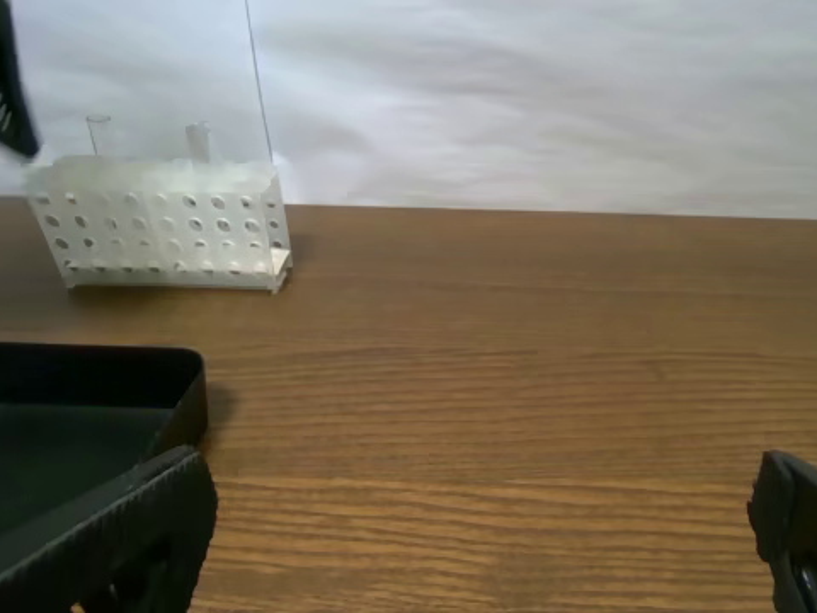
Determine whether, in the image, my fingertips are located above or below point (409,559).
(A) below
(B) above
B
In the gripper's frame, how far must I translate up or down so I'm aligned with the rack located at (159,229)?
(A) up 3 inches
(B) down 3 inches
B
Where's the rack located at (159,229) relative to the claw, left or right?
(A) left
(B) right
A
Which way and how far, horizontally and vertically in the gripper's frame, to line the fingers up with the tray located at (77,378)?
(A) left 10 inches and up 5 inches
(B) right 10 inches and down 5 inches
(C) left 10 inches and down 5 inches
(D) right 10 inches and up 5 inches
C
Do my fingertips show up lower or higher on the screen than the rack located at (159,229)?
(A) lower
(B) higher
A
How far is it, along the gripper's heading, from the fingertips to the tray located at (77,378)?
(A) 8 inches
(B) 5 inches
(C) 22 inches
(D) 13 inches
A
